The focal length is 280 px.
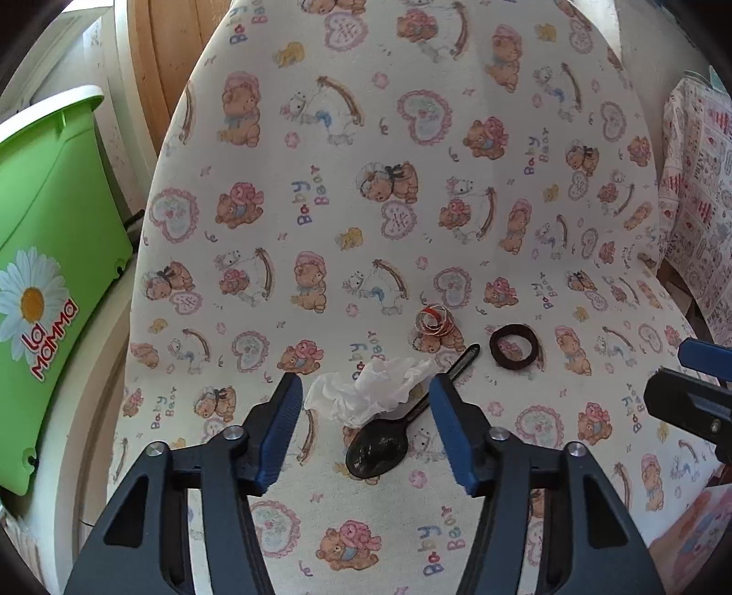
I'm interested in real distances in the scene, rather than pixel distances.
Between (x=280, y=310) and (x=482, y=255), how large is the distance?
165 millimetres

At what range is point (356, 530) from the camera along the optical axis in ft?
0.369

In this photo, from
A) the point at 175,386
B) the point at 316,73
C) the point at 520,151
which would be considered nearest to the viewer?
the point at 316,73

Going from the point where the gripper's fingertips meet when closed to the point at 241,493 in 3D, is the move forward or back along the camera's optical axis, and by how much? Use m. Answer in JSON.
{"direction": "back", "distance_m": 0.079}

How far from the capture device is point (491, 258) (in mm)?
208

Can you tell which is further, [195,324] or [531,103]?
[195,324]

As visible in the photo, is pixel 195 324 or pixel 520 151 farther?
pixel 195 324

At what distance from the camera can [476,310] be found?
211 mm

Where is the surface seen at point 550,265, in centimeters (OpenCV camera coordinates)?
(17.6, -3.8, 22.2)

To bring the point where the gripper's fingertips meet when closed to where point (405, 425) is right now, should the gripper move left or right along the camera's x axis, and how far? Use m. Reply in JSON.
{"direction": "right", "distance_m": 0.024}

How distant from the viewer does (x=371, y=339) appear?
0.667 feet

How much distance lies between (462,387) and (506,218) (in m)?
0.129

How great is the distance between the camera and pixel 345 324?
21.2 centimetres

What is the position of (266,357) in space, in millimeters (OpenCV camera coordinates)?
(-74, 39, 200)

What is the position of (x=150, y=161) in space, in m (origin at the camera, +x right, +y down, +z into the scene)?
(-0.292, -0.197, 0.263)

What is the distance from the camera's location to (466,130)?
14.4 cm

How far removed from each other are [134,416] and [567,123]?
0.416 metres

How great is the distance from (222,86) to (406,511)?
0.253 metres

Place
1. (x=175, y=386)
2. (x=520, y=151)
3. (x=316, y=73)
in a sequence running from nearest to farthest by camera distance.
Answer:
(x=316, y=73)
(x=520, y=151)
(x=175, y=386)

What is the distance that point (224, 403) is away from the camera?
174 millimetres

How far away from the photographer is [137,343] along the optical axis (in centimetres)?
17.7

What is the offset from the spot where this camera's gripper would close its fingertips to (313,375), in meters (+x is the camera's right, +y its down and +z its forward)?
(-0.035, 0.013, 0.056)

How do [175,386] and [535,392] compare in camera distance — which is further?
[175,386]

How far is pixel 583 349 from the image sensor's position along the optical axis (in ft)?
0.554

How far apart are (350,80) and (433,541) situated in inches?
10.02

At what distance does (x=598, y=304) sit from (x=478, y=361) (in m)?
0.147

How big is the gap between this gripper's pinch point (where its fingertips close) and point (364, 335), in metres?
0.077
